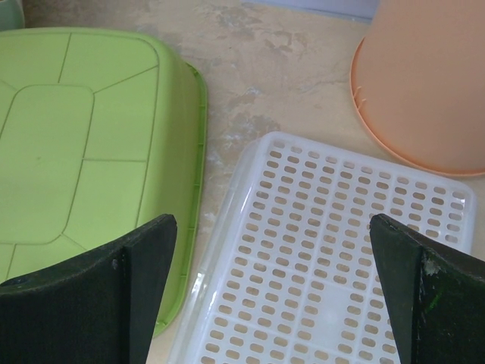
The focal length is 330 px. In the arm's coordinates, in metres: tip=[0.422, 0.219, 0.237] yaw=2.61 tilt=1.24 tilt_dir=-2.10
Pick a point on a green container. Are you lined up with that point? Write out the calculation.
Green container: at (79, 101)
Going straight down, the gripper lands at: (277, 256)
Error right in the picture ≈ -0.200 m
Error up in the picture ≈ 0.157 m
Picture right, in the arm's axes = (cos(yaw), sin(yaw)) = (cos(2.61), sin(2.61)) = (-0.862, 0.507)
Picture up, in the arm's axes = (-sin(yaw), cos(yaw)) = (-0.507, -0.862)
Move = error right × picture right + error up × picture up = -0.200 × (-0.862, 0.507) + 0.157 × (-0.507, -0.862) = (0.093, -0.237) m
Target = tip + move = (0.422, 0.219) + (0.093, -0.237) = (0.515, -0.018) m
Length of the move = √(0.093² + (-0.237)²) = 0.255 m
Lined up (within 0.02 m)? 0.255 ≥ 0.02, so no
